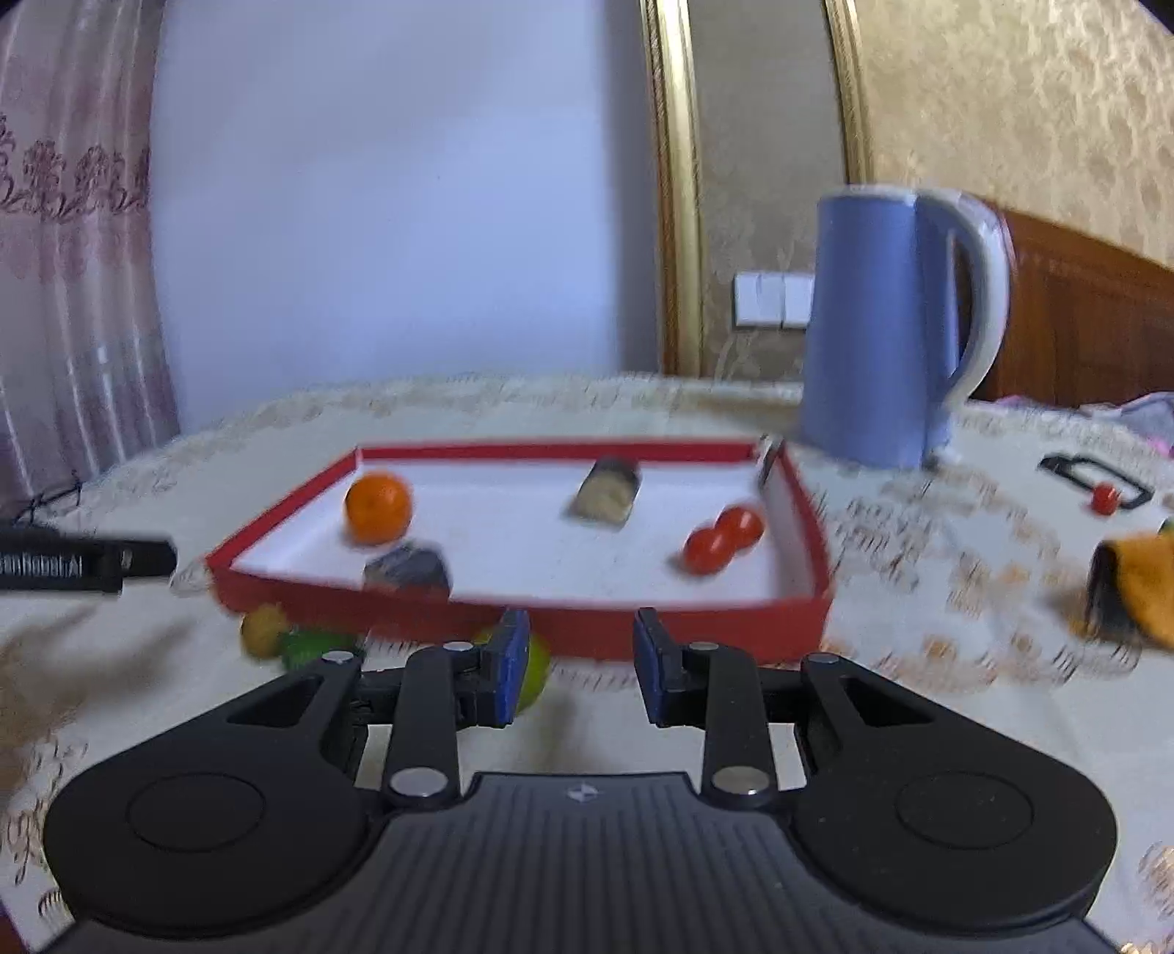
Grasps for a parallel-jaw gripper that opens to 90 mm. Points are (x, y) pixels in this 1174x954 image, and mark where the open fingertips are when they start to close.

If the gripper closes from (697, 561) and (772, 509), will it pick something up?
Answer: No

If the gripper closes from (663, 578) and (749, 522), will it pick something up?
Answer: Yes

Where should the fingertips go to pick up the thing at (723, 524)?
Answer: [[680, 535], [777, 569]]

